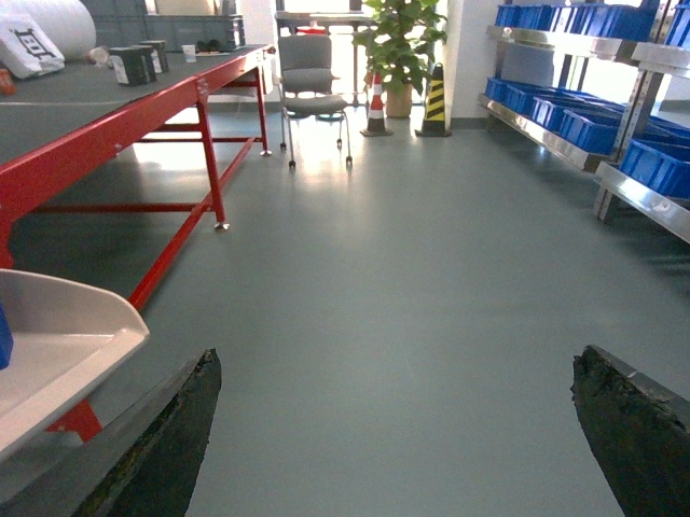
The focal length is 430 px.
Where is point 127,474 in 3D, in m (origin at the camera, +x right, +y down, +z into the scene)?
(-0.035, 0.032, 0.067)

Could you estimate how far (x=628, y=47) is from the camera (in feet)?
6.894

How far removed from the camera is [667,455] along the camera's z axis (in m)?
0.072

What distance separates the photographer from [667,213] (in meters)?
1.811

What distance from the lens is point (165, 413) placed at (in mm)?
77

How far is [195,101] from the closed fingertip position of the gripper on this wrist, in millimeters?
2081

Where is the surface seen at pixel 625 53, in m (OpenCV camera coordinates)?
(1.348, -1.061, 2.119)

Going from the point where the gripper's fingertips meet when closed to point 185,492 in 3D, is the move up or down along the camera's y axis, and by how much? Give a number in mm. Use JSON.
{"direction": "down", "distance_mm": 23}

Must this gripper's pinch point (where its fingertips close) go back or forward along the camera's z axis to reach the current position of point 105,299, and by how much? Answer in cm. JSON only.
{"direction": "forward", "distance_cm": 21.1}

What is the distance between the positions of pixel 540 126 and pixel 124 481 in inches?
130.41

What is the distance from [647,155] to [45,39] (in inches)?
110.56

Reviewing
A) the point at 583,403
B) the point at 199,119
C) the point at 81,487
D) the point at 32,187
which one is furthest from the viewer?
the point at 199,119

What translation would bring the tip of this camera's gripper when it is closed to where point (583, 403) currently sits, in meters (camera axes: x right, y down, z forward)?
(0.040, 0.006, -0.010)

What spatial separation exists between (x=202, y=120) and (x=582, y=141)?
2.063 m

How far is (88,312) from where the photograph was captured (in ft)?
1.020

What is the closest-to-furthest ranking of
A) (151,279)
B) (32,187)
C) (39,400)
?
(39,400)
(32,187)
(151,279)

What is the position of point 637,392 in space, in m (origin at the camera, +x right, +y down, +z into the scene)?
(0.058, 0.026, 0.087)

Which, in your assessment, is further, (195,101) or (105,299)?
(195,101)

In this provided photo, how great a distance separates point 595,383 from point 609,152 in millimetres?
2824

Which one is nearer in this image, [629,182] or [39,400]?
[39,400]

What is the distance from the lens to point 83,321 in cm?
31.1

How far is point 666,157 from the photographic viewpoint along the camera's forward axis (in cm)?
185.9

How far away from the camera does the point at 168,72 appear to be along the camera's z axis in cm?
206.7

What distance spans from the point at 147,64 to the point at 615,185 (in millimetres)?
2212

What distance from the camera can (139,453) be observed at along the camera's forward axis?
69mm

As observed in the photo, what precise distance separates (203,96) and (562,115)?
2177mm

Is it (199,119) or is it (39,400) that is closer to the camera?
(39,400)
